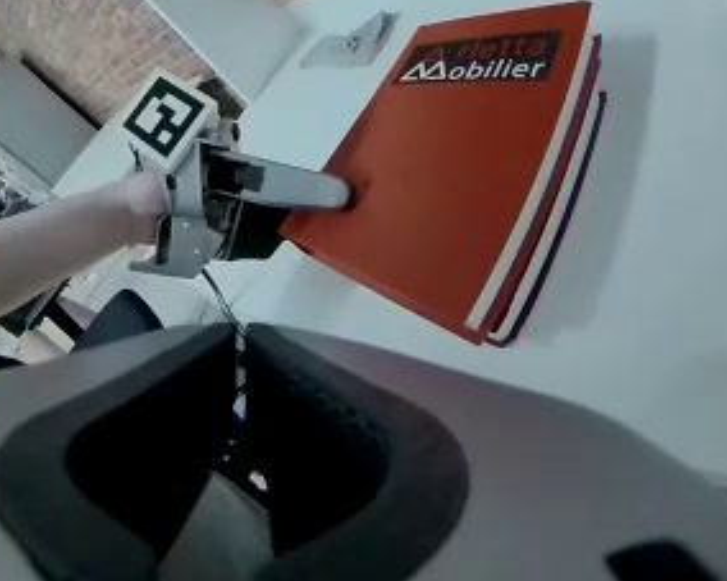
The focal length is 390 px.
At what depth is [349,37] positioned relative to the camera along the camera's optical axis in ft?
1.753

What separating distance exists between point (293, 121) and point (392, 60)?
0.585ft

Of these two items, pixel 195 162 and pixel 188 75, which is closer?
pixel 195 162

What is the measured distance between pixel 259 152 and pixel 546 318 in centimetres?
46.0

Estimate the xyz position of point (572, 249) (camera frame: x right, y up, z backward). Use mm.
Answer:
(145, 20, -274)

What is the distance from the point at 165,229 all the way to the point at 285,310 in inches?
5.87

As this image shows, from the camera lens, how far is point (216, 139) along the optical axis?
264 mm

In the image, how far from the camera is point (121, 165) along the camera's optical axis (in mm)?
1068

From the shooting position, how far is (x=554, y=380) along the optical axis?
25.2 cm

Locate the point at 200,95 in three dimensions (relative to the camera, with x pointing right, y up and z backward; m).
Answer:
(-0.114, 0.135, -0.235)

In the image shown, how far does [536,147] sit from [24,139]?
269.7 cm

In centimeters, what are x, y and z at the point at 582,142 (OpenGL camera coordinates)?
(16.5, 9.4, -26.7)

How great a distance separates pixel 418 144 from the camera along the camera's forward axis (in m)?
0.275

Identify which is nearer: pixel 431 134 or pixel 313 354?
pixel 313 354

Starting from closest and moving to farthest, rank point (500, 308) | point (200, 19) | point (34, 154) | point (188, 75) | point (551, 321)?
point (500, 308)
point (551, 321)
point (200, 19)
point (188, 75)
point (34, 154)

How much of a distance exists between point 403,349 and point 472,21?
28.1cm

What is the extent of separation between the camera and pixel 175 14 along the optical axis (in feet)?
1.602

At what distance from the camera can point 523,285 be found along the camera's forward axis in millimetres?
247

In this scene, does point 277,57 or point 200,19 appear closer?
point 200,19

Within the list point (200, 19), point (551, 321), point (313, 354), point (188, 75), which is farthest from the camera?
point (188, 75)

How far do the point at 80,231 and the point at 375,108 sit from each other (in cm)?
28.0

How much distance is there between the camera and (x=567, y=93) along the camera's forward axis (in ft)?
0.731

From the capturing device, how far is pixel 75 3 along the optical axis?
0.908 m
